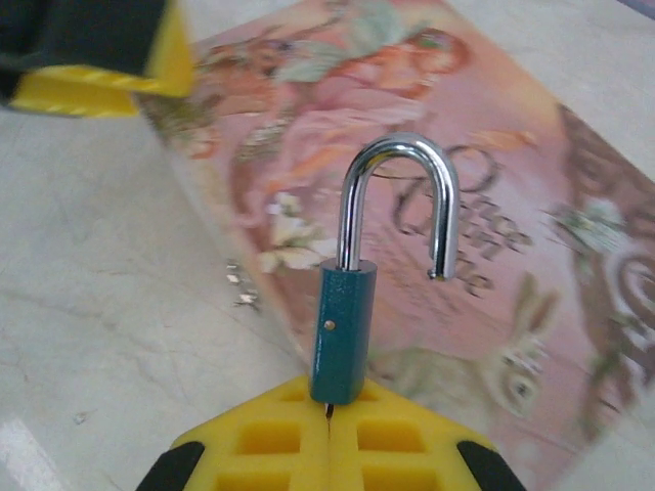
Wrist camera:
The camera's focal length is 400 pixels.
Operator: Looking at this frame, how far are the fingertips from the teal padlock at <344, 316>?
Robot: 0.031 m.
